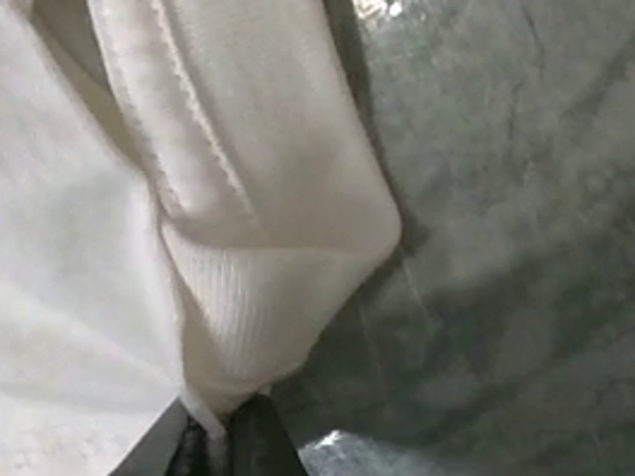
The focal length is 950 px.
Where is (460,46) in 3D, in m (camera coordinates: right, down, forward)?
(0.018, -0.024, 0.124)

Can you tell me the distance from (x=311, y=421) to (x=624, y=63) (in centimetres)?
7.2

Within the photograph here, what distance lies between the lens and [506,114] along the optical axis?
0.408 ft

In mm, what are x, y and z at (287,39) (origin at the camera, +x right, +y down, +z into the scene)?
(-4, -26, 129)

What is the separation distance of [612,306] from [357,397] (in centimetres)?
4.1

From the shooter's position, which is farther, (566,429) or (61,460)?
(61,460)

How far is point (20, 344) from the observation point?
0.152 meters

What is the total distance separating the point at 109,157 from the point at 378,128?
39mm

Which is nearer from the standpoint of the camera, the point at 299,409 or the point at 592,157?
the point at 592,157

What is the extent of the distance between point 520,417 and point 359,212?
3.7 cm

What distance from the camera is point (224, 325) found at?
13.6 centimetres

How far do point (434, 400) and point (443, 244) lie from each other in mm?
25

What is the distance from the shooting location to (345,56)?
0.131m

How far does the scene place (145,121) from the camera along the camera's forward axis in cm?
13.3

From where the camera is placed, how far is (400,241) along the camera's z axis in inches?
5.34

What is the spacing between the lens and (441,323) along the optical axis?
137mm

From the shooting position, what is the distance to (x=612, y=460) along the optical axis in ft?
0.436

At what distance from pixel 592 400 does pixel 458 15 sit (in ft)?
0.180

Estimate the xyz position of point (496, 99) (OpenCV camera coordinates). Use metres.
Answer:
(0.023, -0.018, 0.124)

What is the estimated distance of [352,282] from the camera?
0.137 meters

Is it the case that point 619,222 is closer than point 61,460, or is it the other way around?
point 619,222
